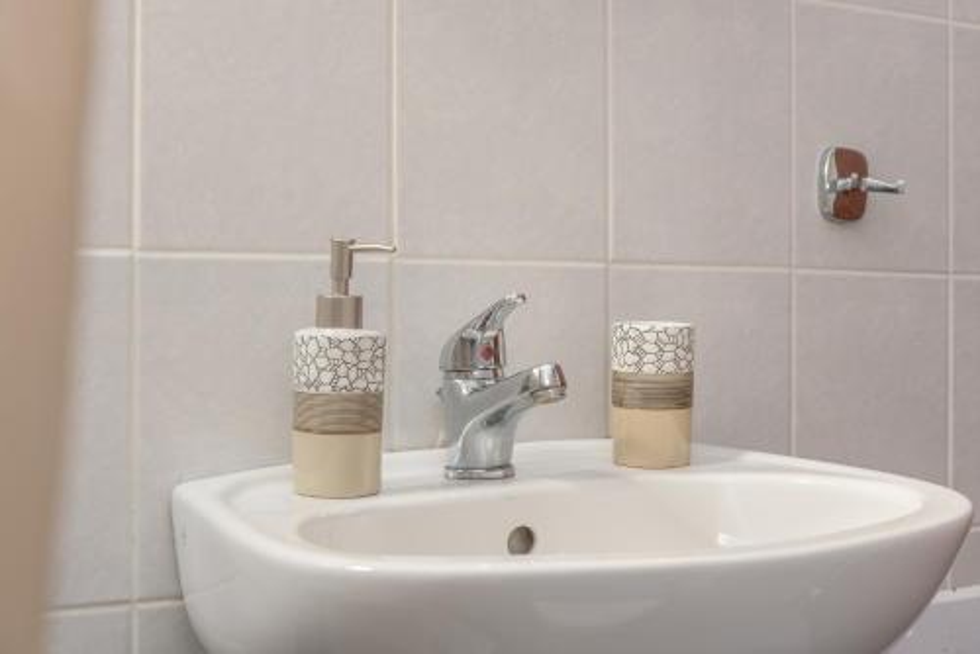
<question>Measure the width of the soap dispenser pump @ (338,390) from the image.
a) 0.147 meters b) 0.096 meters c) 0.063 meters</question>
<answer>c) 0.063 meters</answer>
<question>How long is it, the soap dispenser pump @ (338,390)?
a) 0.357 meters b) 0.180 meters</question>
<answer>b) 0.180 meters</answer>
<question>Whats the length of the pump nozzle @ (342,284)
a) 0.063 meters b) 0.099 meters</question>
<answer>a) 0.063 meters</answer>
